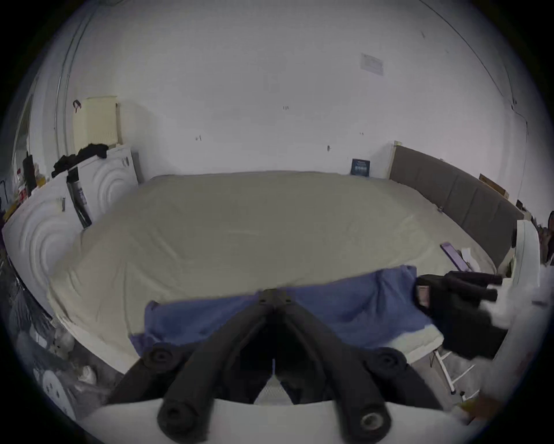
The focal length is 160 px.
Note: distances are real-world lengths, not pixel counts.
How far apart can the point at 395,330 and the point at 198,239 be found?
533mm

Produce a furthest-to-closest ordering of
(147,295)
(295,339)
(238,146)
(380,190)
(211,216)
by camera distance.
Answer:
(238,146)
(380,190)
(211,216)
(147,295)
(295,339)

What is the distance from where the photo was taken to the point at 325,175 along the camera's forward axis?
1060mm

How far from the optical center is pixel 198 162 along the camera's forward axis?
111.9 centimetres

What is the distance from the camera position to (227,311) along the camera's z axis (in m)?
0.27

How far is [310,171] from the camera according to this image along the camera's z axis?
112.3 cm

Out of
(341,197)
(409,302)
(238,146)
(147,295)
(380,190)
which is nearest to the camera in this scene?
(409,302)

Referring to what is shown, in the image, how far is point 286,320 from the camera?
2.75 inches

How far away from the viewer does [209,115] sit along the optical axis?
94.4 centimetres

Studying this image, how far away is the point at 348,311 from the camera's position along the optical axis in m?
0.27

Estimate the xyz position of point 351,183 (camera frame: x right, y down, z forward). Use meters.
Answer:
(0.468, -0.247, 0.943)

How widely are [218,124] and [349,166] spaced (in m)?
1.06

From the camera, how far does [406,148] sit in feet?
2.96

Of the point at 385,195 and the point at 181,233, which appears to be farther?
the point at 385,195

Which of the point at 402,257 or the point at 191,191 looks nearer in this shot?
the point at 402,257

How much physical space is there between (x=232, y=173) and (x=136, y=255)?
825 millimetres

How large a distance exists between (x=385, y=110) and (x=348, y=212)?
3.561 ft

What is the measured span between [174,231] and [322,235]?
1.597ft

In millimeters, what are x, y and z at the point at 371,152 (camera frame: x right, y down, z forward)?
(779, -584, 1132)

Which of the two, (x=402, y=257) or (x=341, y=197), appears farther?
(x=341, y=197)

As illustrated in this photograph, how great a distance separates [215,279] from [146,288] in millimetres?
184

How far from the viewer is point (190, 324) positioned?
8.85 inches

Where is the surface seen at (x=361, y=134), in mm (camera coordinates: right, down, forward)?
(657, -692, 1058)
